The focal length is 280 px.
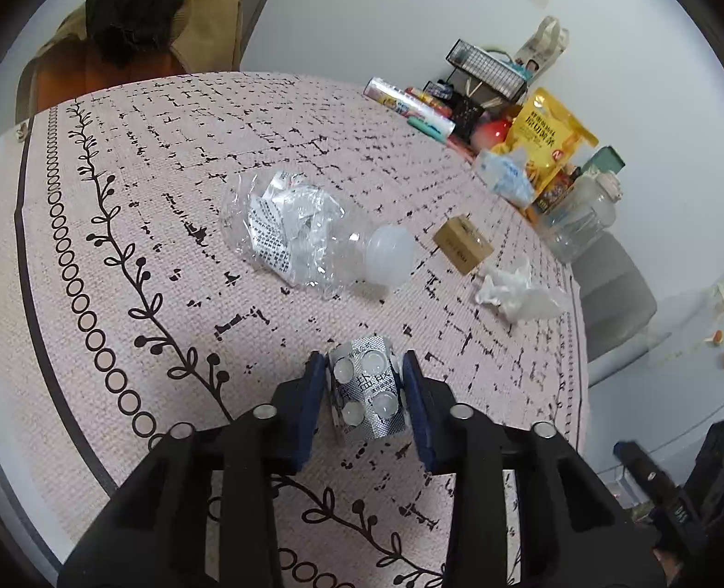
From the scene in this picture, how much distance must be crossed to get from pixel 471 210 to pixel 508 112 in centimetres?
60.5

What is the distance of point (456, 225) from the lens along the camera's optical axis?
9.08 inches

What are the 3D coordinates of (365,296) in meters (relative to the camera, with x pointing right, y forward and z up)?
(0.002, 0.171, -0.001)

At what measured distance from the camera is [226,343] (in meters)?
0.114

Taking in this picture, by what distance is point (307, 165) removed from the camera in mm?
224

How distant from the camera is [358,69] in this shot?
92.4cm

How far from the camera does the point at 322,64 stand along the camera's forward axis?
982mm

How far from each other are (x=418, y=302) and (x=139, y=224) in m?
0.183

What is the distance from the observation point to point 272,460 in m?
0.064

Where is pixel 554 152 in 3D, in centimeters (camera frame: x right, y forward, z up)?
(48.1, 52.3, 35.0)

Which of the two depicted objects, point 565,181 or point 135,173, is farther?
point 565,181

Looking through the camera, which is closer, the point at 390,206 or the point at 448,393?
the point at 448,393

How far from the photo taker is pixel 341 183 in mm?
230

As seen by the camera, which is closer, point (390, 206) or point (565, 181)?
point (390, 206)

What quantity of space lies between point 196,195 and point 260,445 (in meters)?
0.153

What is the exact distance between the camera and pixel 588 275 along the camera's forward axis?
0.700 m

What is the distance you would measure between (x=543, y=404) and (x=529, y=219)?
48.0cm

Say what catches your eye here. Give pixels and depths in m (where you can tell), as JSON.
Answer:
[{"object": "wire basket", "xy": [489, 69]}, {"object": "small brown cardboard box", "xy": [463, 244], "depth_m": 0.226}, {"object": "crumpled white tissue", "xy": [514, 292], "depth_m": 0.205}, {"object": "silver pill blister pack", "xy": [366, 395], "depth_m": 0.108}, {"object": "patterned tablecloth", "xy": [130, 223], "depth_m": 0.116}, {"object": "crushed clear plastic bottle", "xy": [311, 232]}]
